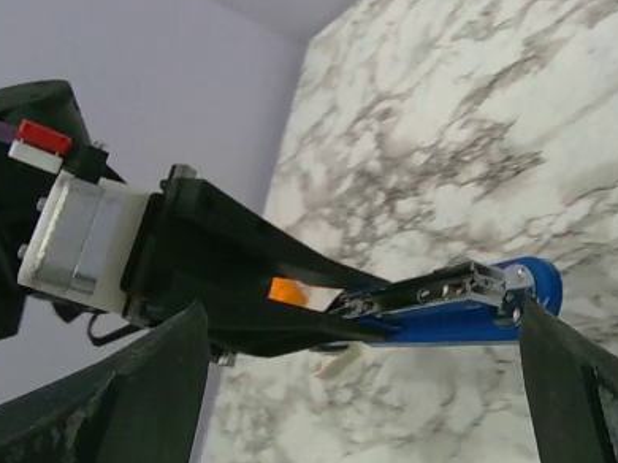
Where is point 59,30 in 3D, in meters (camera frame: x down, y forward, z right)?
(-0.263, 0.864, -0.324)

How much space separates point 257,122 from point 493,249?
0.60 m

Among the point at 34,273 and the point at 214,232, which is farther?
the point at 214,232

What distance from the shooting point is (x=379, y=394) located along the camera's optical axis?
1.679 feet

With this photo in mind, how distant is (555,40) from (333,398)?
1.190 feet

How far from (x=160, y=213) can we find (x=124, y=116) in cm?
63.0

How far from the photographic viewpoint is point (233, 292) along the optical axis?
1.002 ft

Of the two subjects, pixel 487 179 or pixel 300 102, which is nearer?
pixel 487 179

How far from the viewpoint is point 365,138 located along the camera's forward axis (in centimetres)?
69.5

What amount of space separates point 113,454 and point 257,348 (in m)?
0.25

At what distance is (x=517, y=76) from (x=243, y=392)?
503mm

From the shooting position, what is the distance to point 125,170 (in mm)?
875

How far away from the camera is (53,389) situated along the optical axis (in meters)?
0.10

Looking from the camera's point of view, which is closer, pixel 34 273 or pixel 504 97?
pixel 34 273

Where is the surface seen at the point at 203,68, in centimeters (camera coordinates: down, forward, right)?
(-23.8, 94.3, -15.2)

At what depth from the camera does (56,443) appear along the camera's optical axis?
0.281ft

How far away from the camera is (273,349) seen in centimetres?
35.3

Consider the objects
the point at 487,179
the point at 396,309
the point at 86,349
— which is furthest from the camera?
the point at 86,349

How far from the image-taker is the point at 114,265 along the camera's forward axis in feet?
0.89

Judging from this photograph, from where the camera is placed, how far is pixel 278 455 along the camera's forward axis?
0.64m

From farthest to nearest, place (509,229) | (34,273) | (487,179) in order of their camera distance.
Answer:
1. (487,179)
2. (509,229)
3. (34,273)

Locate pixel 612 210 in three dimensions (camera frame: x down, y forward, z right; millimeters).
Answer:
(-13, 351, 181)

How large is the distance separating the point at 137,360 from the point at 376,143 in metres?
0.57
